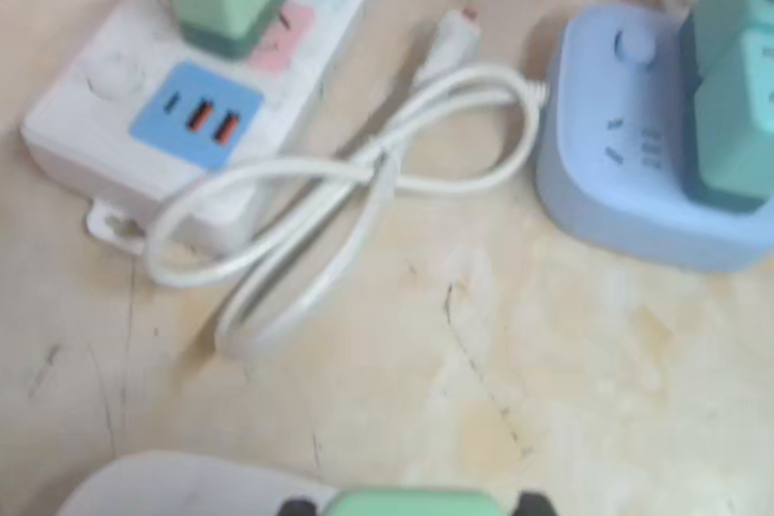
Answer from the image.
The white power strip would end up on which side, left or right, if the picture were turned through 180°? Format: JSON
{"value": "right"}
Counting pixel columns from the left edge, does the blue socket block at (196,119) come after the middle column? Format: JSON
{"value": "no"}
